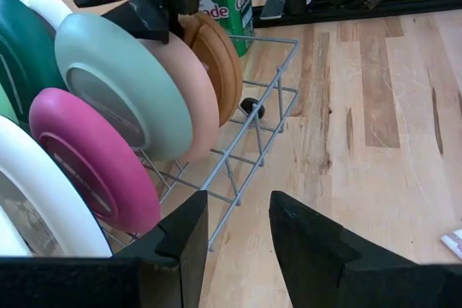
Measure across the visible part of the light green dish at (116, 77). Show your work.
Physical size ~ 17.7 cm
Edge pixels: (60, 25), (190, 144)
Size in the image = sqrt((190 - 60)**2 + (144 - 25)**2) = 176 px
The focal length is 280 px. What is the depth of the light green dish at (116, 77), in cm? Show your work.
Depth = focal length * physical size / size in the image = 280 * 17.7 / 176 = 28.2 cm
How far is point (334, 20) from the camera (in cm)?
62.6
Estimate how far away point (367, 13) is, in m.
0.600
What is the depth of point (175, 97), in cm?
28.1
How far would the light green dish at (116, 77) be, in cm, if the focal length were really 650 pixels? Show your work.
Depth = focal length * physical size / size in the image = 650 * 17.7 / 176 = 65.4 cm
